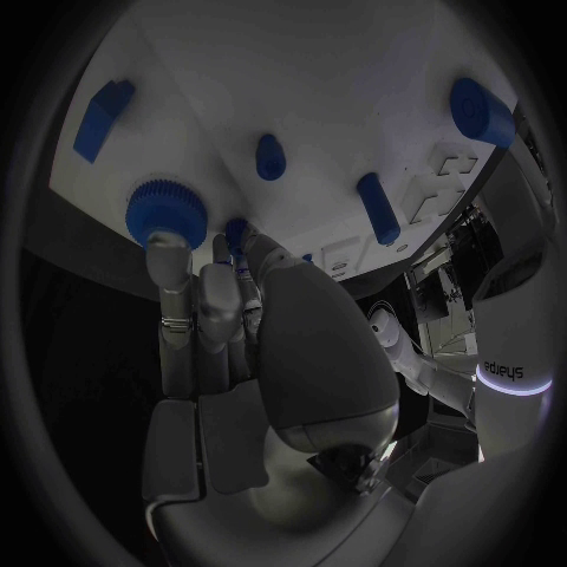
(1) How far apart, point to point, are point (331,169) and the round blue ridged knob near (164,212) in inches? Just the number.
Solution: 4.2
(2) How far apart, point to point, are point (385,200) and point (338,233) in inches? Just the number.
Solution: 3.5
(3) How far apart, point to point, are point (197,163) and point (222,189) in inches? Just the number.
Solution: 0.9
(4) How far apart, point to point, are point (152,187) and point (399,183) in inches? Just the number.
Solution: 7.8
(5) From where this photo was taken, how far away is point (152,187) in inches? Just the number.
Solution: 2.8
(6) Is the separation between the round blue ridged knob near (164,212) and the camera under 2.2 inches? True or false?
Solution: false
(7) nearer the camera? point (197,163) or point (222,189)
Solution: point (197,163)
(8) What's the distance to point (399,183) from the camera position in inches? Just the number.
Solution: 4.5
